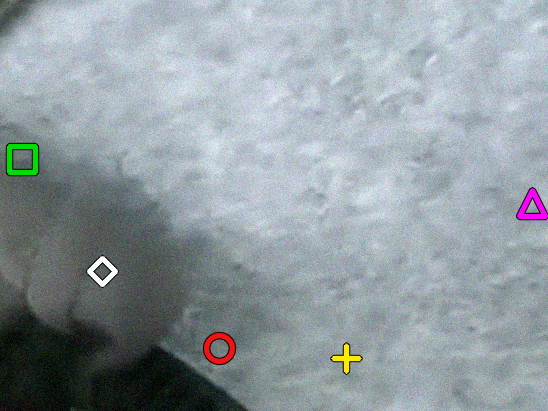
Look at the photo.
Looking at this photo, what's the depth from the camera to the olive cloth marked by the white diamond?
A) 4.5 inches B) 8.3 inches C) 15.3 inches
A)
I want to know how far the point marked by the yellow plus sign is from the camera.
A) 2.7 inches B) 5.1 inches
B)
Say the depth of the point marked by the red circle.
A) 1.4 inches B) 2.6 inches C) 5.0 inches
C)
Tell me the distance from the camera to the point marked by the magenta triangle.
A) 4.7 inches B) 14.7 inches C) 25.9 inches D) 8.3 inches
A)
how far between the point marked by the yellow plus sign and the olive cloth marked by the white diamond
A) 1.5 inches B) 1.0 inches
A)
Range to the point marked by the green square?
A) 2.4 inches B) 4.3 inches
B)
